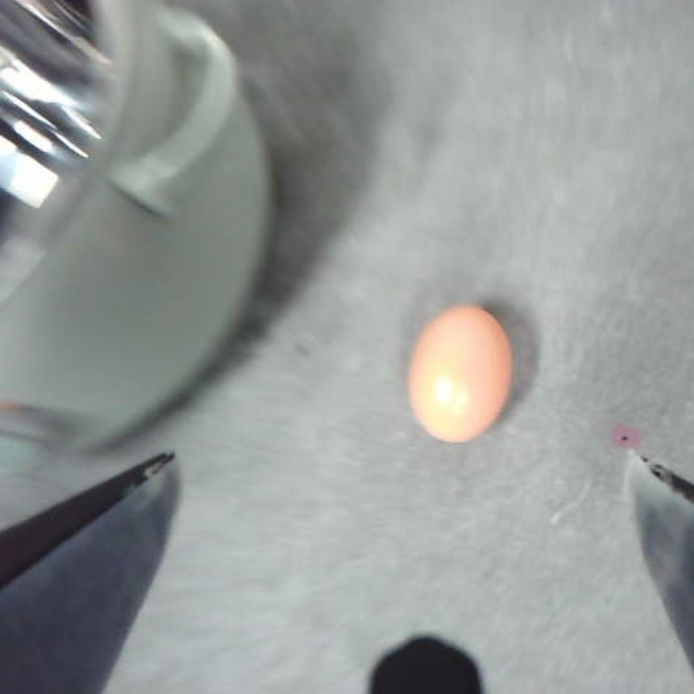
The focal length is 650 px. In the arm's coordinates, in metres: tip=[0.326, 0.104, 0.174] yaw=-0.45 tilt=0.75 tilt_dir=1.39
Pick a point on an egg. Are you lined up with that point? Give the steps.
Egg: at (461, 353)
Spot straight below the gripper: (503, 528)
Error right in the image ≈ -0.010 m
Error up in the image ≈ 0.067 m
Image right, in the arm's axes = (cos(yaw), sin(yaw)) = (cos(-0.45), sin(-0.45)) = (0.900, -0.435)
Image up, in the arm's axes = (-sin(yaw), cos(yaw)) = (0.435, 0.900)
Move = error right × image right + error up × image up = -0.010 × (0.900, -0.435) + 0.067 × (0.435, 0.900) = (0.020, 0.065) m
Target = tip + move = (0.326, 0.104) + (0.020, 0.065) = (0.346, 0.169) m
Length of the move = √(0.020² + 0.065²) = 0.068 m
Lined up (within 0.02 m)? 0.068 ≥ 0.02, so no
